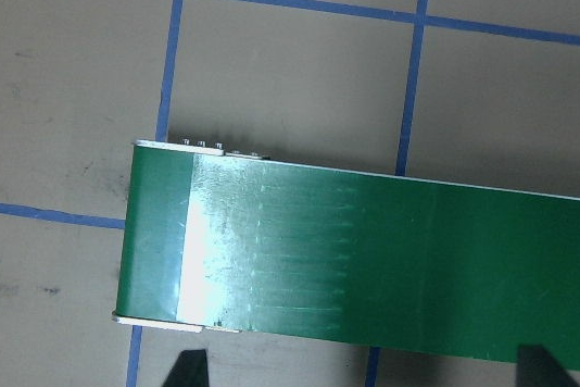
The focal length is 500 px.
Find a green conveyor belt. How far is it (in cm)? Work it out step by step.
Position in the image: (240, 244)
Endpoints: (388, 347), (408, 179)
Size in the image = √((408 − 388)² + (347 − 179)²) = 169 px
True size ≈ 14.6 cm
Depth = focal length × true size ÷ size in the image = 500 × 14.6 ÷ 169 = 43.2 cm
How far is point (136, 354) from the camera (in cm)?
51.3
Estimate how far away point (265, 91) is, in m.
0.506
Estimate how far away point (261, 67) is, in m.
0.505
